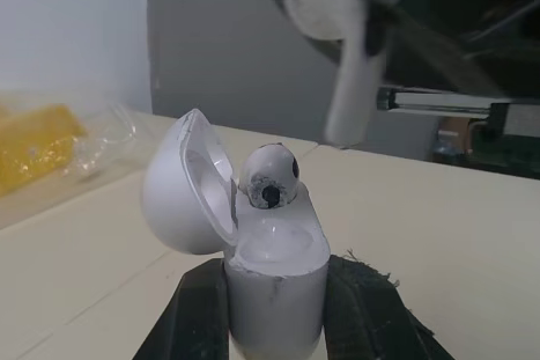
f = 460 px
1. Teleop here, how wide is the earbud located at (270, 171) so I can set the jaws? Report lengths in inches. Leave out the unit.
0.5
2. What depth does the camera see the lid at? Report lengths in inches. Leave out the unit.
3.1
